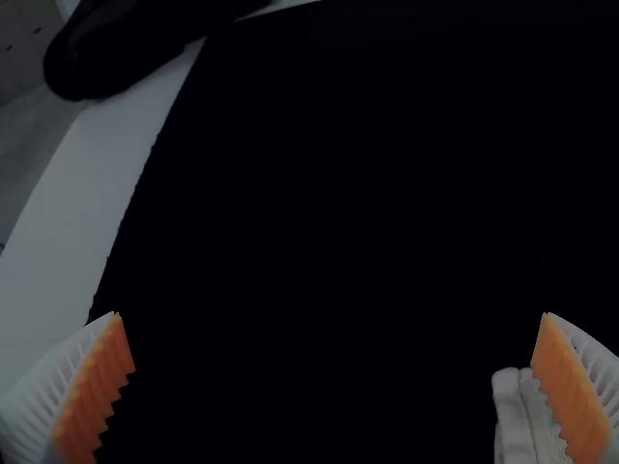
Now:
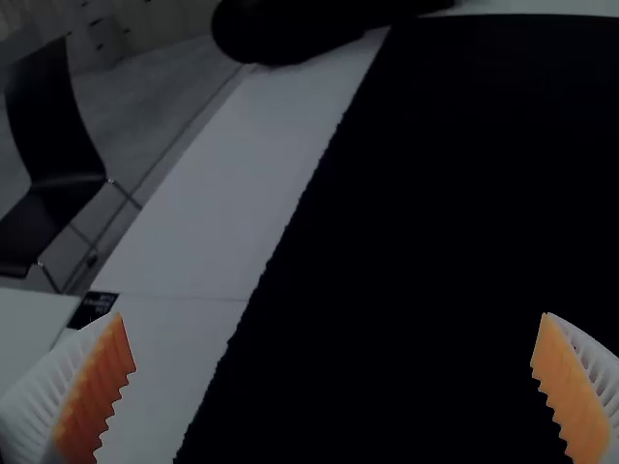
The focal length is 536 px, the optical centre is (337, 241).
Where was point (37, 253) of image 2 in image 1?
out of view
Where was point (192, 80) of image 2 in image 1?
[56, 120]
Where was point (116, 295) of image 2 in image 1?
out of view
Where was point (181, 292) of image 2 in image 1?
[34, 336]
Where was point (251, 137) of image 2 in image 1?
[83, 173]
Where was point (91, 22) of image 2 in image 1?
out of view
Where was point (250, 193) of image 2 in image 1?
[82, 229]
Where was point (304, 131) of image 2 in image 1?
[126, 158]
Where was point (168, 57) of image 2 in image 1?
[33, 101]
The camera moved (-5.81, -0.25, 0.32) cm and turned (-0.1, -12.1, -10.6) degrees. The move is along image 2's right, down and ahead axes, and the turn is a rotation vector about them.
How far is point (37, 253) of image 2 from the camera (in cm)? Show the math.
In image 1: out of view, so can't triangulate
Estimated depth ≈ 116.1 cm
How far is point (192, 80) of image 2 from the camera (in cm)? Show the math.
In image 1: (56, 120)
Lens distortion: too large to triangulate
Estimated depth ≈ 313.4 cm
